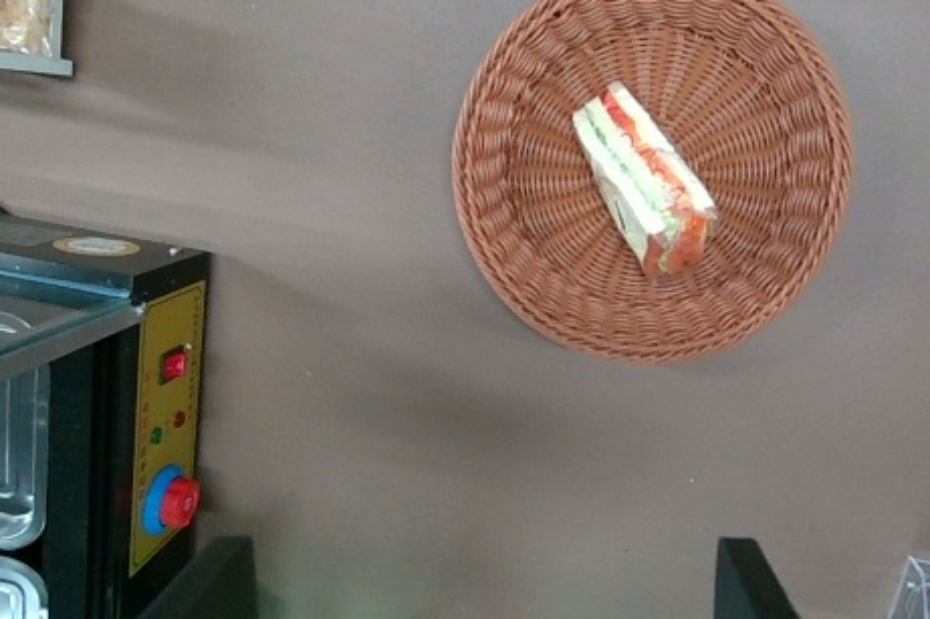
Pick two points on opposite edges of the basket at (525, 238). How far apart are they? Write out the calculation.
Actual size ≈ 29.3 cm
Edge pixels: (452, 162), (852, 162)
Apparent size = 852 − 452 = 400 px
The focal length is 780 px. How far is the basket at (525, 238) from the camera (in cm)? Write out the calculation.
Distance from the camera = focal length × actual size / apparent size = 780 × 29.3 / 400 = 57.1 cm
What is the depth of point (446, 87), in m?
0.624
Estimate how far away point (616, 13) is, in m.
0.579
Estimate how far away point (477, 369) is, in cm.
67.3
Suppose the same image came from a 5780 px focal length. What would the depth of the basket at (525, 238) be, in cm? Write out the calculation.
Distance from the camera = focal length × actual size / apparent size = 5780 × 29.3 / 400 = 423.4 cm
